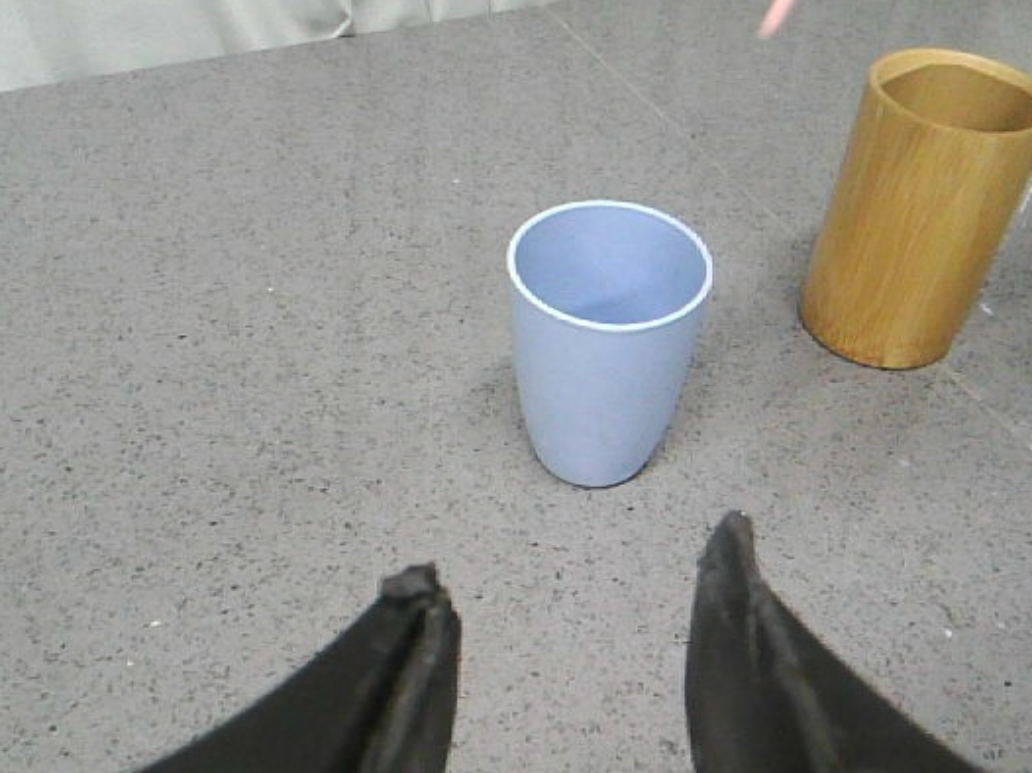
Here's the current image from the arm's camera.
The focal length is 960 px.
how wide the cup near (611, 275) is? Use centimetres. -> 6.9cm.
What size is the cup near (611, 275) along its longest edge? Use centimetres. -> 12.0cm.
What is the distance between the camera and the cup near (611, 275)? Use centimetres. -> 41.1cm.
